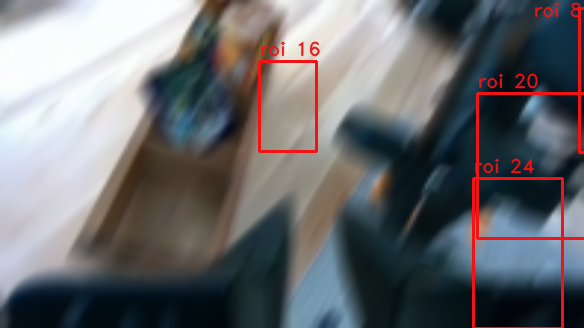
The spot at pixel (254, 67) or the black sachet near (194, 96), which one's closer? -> the black sachet near (194, 96)
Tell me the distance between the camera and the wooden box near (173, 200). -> approx. 22.6 cm
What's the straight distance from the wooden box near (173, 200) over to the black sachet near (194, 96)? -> approx. 8.2 cm
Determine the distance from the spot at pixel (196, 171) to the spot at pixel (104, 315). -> approx. 19.8 cm
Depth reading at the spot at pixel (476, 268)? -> approx. 30.3 cm
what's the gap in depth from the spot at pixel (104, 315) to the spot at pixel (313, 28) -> approx. 36.9 cm
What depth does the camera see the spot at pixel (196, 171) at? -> approx. 22.6 cm
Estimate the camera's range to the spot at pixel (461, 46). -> approx. 52.5 cm
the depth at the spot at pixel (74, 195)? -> approx. 20.9 cm
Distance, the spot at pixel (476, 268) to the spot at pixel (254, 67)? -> approx. 30.3 cm
